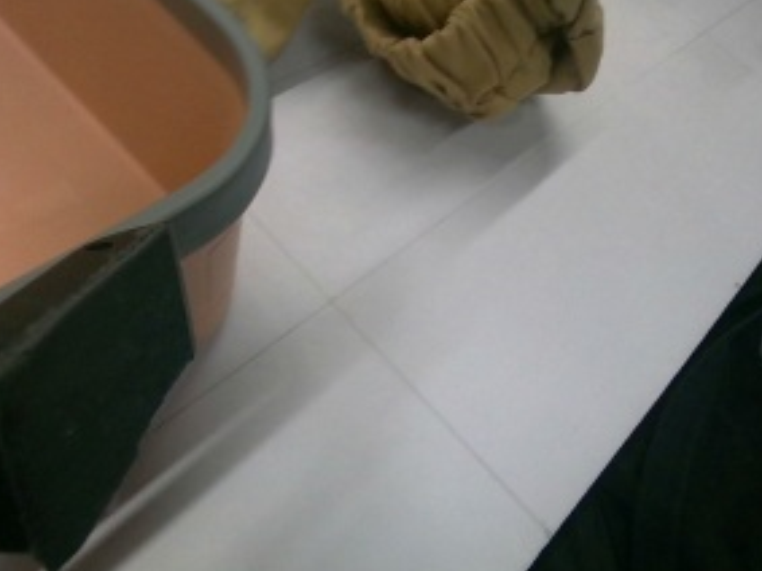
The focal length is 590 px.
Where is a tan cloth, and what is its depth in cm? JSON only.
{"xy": [491, 39], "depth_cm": 20.9}
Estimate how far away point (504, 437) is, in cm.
20.0
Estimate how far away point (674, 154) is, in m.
0.296
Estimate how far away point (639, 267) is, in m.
0.254
